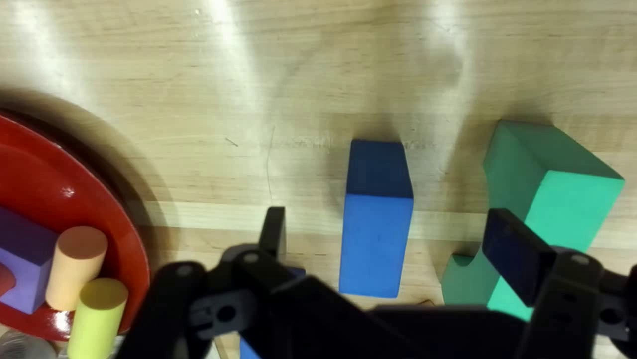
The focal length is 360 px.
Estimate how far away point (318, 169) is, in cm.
27.1
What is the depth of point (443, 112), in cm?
24.0
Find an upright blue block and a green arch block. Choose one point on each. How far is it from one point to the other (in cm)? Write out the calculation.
Upright blue block: pixel (375, 245), depth ≈ 19.3 cm
Green arch block: pixel (577, 210), depth ≈ 17.7 cm
Gap across the image ≈ 9.7 cm
Depth gap = 19.3 - 17.7 = 1.6 cm
Distance = sqrt(gap across the image^2 + depth gap^2) = sqrt(9.7^2 + 1.6^2) = 9.8 cm
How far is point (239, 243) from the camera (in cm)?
31.5
